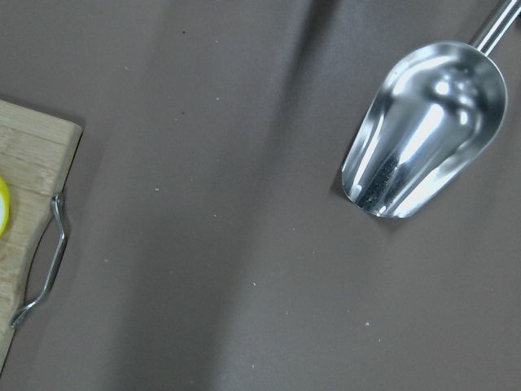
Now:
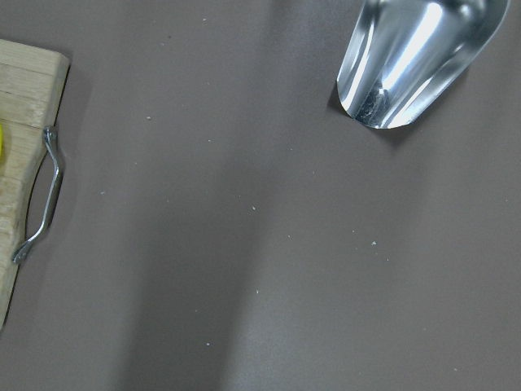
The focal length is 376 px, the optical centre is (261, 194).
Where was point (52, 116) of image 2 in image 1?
[61, 182]
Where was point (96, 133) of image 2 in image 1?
[104, 202]
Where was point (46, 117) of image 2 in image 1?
[56, 185]
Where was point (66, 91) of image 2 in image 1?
[76, 158]
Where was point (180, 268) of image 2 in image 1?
[179, 340]
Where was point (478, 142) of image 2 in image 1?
[468, 233]
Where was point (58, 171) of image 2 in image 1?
[63, 237]
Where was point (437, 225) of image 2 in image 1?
[428, 310]
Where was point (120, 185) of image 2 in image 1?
[125, 254]
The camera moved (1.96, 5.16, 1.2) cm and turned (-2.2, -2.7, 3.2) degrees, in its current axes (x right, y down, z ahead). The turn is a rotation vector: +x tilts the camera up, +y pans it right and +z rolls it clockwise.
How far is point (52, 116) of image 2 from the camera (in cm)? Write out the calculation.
Same point in image 1: (61, 182)
Lens distortion: small
Corrected for the turn = (61, 182) rotated by (2.2, 2.7, -3.2) degrees = (82, 178)
Disparity in y = 178 − 116 = 62 px
Pixels from centre = 178 − 194 = -16 px
Depth = (focal length × move down − pixels from centre × move ahead) ÷ disparity = (376 × 5.16 − (-16) × 1.2) ÷ 62 = (1940.16 − (-19.2)) ÷ 62 = 1959.36 ÷ 62 = 31.6 cm
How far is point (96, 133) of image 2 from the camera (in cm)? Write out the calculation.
Same point in image 1: (104, 202)
Lens distortion: small
Corrected for the turn = (104, 202) rotated by (2.2, 2.7, -3.2) degrees = (125, 196)
Disparity in y = 196 − 133 = 63 px
Pixels from centre = 196 − 194 = 2 px
Depth = (focal length × move down − pixels from centre × move ahead) ÷ disparity = (376 × 5.16 − 2 × 1.2) ÷ 63 = (1940.16 − 2.4) ÷ 63 = 1937.76 ÷ 63 = 30.8 cm
